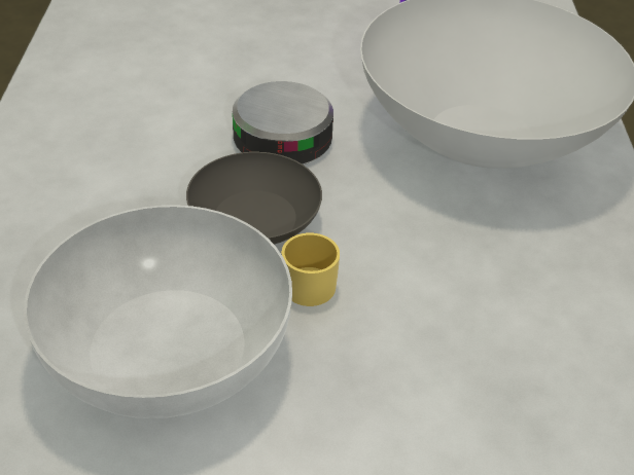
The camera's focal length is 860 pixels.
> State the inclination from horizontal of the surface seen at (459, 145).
Roughly 62 deg.
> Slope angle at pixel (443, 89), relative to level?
Roughly 38 deg.
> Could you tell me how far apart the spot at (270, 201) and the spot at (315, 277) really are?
Roughly 11.7 cm.
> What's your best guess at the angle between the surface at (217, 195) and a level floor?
Roughly 40 deg.
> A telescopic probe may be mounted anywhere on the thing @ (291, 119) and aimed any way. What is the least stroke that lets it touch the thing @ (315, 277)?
Roughly 11.4 cm.
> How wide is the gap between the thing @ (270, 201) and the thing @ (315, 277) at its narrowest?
Roughly 1.0 cm.
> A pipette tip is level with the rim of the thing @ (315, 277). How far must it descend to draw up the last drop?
Roughly 3.1 cm.
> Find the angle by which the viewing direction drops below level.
Roughly 43 deg.
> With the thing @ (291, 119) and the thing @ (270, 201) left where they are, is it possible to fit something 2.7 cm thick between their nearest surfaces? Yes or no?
No.
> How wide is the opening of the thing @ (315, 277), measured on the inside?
Roughly 3.6 cm.
